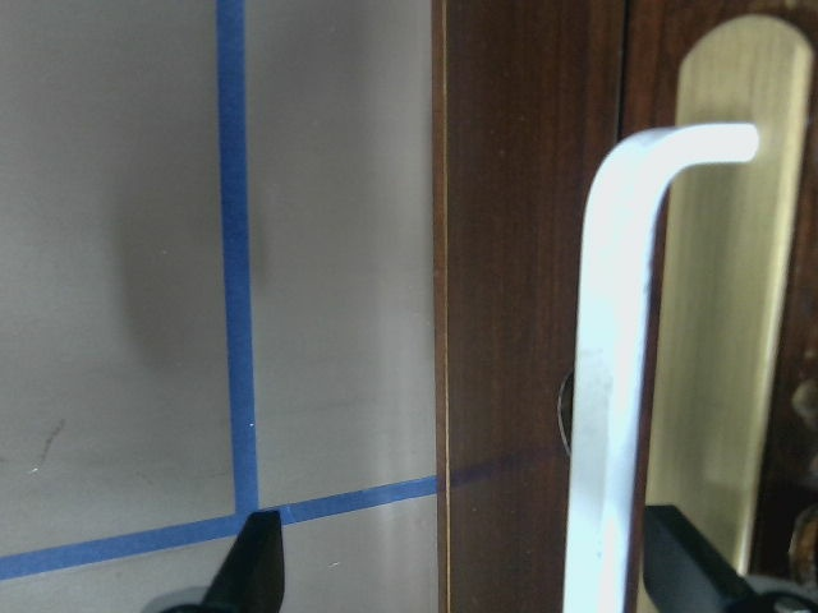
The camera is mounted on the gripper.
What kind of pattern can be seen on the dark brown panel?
It has a wood-grain pattern with fine streaks running along it.

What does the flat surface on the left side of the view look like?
It is a plain grey surface with a few small scuffs and strips of blue on it.

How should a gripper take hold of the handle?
Close the fingers around the long straight part of the bar, one on each side, without hitting the panel behind it.

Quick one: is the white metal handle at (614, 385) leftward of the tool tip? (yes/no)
No

